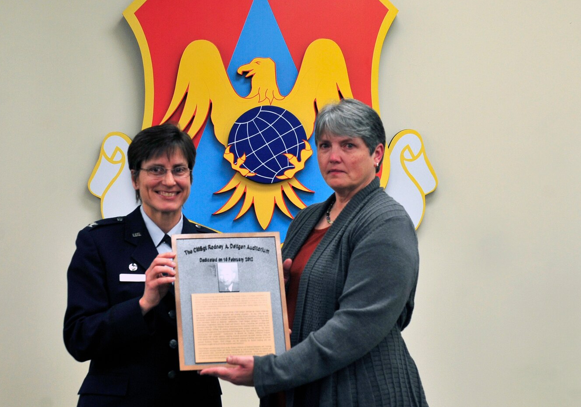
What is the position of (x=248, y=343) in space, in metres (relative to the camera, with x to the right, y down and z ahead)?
(-0.10, 0.32, 1.69)

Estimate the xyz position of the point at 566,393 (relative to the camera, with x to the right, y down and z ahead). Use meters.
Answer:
(1.06, 0.73, 2.78)

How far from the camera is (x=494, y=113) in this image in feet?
9.35

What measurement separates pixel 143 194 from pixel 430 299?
132cm

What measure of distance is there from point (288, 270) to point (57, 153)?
4.14 ft

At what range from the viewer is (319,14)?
2812mm

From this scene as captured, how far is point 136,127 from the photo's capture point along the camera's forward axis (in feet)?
9.08

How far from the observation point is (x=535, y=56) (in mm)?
2881

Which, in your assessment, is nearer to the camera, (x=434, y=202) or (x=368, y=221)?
(x=368, y=221)

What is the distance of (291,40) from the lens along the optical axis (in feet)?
9.21

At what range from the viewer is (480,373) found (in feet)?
9.09

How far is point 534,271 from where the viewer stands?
9.25ft

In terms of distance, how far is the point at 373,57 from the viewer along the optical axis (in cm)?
280

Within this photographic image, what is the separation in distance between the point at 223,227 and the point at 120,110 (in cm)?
58

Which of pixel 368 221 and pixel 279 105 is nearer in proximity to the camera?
pixel 368 221

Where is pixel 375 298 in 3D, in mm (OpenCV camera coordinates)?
(185, 208, 1597)

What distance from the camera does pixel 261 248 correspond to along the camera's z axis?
180 cm

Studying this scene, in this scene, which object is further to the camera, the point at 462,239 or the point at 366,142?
the point at 462,239

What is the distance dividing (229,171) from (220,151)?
0.08 meters

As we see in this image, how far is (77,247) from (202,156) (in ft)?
2.98

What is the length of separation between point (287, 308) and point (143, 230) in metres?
0.43
